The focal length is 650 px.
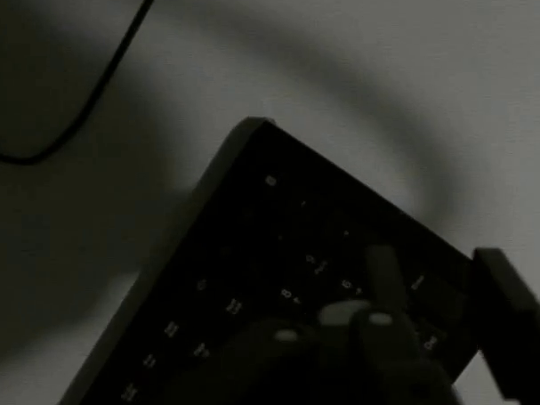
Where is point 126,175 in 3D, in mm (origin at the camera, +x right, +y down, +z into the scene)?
(-72, -13, 336)

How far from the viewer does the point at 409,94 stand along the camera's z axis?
29.9cm

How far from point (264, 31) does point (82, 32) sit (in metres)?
0.094

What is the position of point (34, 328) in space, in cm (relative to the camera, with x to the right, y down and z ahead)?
(-12.5, 6.8, 35.4)

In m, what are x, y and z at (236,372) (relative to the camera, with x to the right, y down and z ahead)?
(-0.006, 0.028, 0.109)

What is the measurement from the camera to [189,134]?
1.070 ft

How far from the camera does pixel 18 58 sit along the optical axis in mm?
345

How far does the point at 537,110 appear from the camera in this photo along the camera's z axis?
0.285 metres

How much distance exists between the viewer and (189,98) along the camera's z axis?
1.066 ft

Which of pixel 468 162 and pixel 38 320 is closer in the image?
pixel 468 162

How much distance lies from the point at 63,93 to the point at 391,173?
0.171m

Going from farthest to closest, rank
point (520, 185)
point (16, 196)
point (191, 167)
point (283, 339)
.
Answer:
point (16, 196) → point (191, 167) → point (520, 185) → point (283, 339)

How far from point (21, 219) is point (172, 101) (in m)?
0.104

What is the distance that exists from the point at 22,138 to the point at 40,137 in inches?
0.40

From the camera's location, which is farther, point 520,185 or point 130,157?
point 130,157

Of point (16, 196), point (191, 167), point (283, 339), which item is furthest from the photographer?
point (16, 196)

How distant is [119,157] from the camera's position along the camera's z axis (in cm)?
33.6

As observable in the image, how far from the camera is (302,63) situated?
1.019 feet

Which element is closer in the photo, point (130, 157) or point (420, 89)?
point (420, 89)

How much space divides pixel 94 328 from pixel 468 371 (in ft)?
0.624

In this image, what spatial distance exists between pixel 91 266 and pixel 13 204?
53mm

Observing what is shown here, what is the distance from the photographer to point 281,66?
1.027ft

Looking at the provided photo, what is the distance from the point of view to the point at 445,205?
0.976 feet
